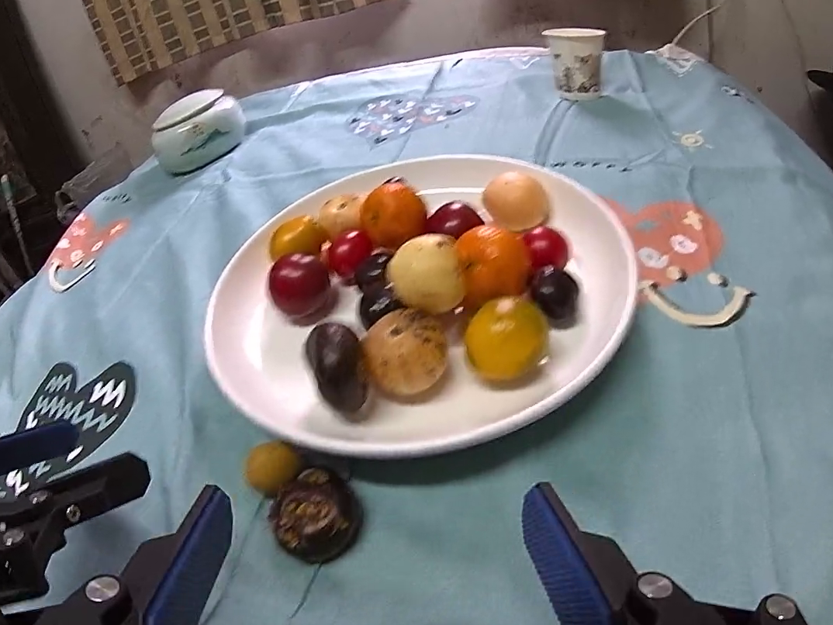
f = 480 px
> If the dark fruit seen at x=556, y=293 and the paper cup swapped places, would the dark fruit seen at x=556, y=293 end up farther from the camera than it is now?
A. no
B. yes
B
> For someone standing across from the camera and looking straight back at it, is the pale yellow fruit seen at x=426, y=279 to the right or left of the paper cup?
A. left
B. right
B
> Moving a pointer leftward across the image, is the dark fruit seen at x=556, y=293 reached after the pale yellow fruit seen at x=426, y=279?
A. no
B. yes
A
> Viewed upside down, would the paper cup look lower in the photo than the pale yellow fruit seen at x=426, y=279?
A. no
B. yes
B
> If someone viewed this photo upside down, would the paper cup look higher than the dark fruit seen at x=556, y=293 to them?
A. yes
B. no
B
